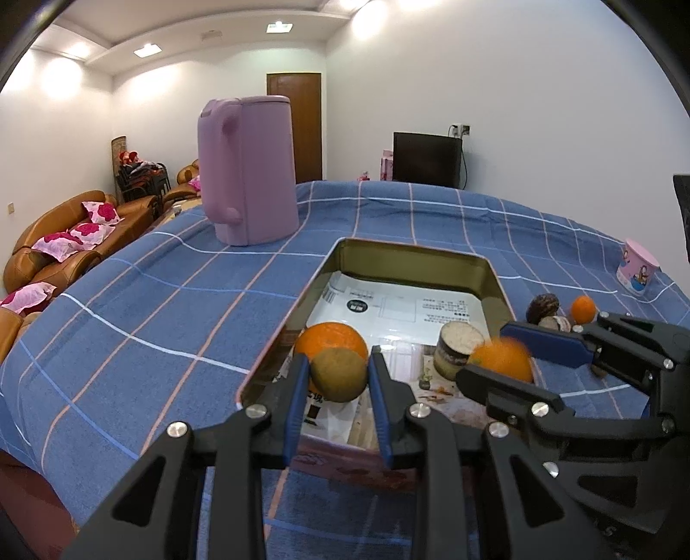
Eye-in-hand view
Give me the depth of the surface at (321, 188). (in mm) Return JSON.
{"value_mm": 455}

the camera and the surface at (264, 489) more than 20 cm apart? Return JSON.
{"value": false}

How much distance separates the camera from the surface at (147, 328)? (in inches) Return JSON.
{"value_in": 7.9}

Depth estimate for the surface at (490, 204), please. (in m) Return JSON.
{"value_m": 0.397}

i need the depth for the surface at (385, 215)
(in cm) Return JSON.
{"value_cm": 41.9}

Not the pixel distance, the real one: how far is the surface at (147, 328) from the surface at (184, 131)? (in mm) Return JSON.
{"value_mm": 4256}

